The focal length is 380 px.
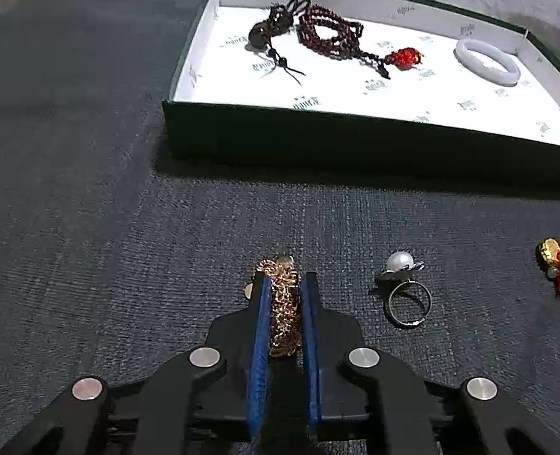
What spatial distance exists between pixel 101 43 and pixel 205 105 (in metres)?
0.162

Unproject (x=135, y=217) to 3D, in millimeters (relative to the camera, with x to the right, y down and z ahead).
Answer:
(-62, -4, 156)

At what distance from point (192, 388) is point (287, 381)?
59 mm

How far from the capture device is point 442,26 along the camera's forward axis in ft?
1.009

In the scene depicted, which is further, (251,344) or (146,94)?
(146,94)

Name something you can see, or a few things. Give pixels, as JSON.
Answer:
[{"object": "pearl ring", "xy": [401, 287]}, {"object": "gold chain bracelet", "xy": [283, 317]}]

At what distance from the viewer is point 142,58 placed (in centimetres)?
23.0

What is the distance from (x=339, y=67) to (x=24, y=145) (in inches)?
8.28

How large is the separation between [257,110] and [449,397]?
0.420 feet

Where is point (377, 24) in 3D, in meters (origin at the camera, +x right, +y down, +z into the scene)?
(0.090, -0.185, 0.306)

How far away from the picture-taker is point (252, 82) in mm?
222

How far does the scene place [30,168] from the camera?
0.163 metres

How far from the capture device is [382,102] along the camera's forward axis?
22.6 centimetres

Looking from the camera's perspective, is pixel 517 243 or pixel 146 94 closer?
pixel 517 243

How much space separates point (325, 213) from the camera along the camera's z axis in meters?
0.169

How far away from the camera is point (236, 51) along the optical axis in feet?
0.802

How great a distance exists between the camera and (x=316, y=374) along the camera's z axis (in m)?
0.078

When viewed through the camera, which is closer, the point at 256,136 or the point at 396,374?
the point at 396,374
